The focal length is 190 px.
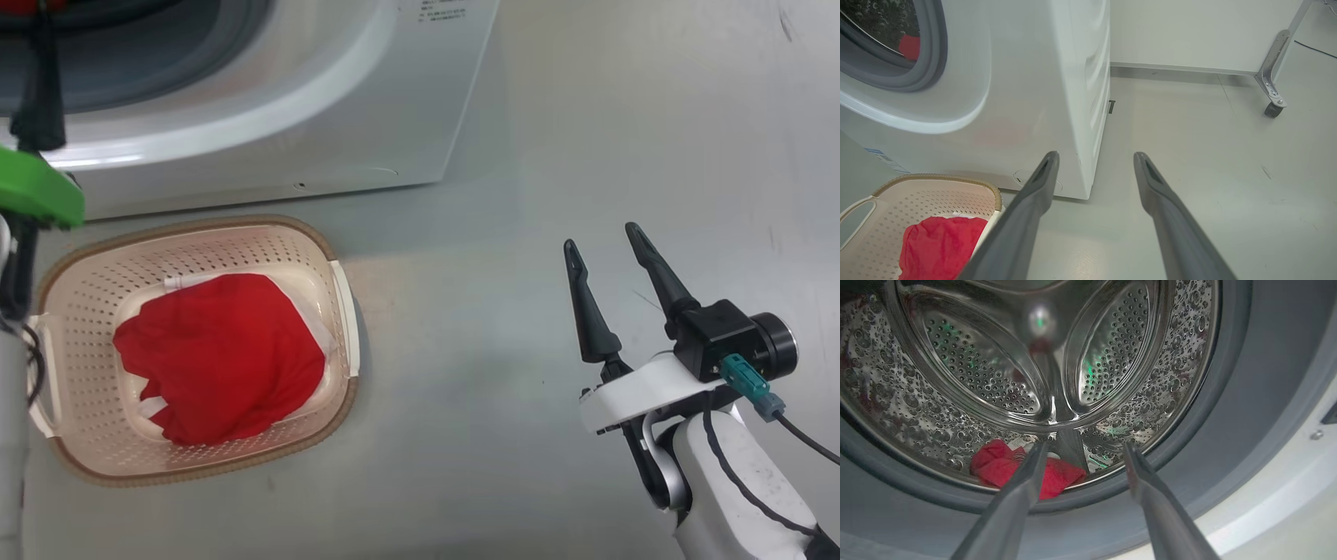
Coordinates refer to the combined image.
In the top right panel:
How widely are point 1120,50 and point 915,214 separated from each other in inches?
30.75

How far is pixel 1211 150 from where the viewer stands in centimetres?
53.2

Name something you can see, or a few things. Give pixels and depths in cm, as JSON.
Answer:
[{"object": "castor", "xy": [1273, 110], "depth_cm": 59.0}]

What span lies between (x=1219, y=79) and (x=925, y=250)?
1061 mm

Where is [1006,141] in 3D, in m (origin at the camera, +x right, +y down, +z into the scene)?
(-0.132, 0.004, 0.308)

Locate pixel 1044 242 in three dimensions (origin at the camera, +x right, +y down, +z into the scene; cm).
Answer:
(-9.0, 21.5, 39.2)

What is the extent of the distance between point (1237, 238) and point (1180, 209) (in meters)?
0.441

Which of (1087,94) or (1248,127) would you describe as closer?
(1087,94)

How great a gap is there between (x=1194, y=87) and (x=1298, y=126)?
0.346 meters

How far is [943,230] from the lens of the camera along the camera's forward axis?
363 mm

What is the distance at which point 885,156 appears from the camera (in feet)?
1.456

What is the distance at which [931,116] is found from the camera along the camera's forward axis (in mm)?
322

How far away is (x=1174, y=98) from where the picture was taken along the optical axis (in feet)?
2.319

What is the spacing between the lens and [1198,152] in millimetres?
531

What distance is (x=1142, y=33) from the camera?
66.2cm

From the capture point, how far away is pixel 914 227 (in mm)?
357

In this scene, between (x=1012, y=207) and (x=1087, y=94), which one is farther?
(x=1087, y=94)

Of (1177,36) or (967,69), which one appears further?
(1177,36)
